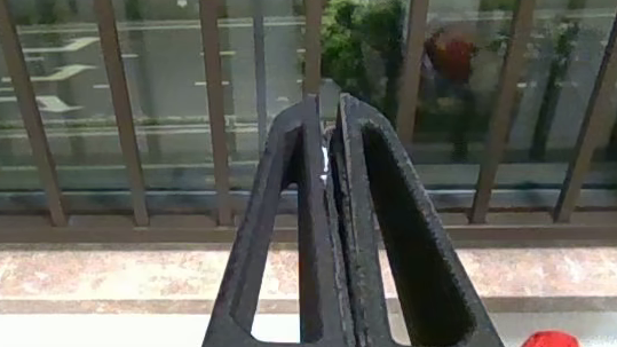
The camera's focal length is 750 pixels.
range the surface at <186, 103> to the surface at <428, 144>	0.366 meters
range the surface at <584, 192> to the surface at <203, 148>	0.609 meters
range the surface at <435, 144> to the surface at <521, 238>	0.217 meters
